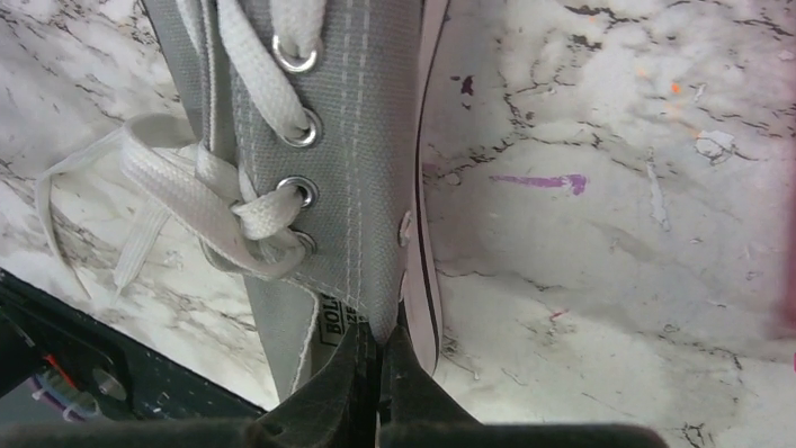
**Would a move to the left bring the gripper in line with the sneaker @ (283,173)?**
Yes

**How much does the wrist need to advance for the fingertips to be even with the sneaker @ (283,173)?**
1.3 centimeters

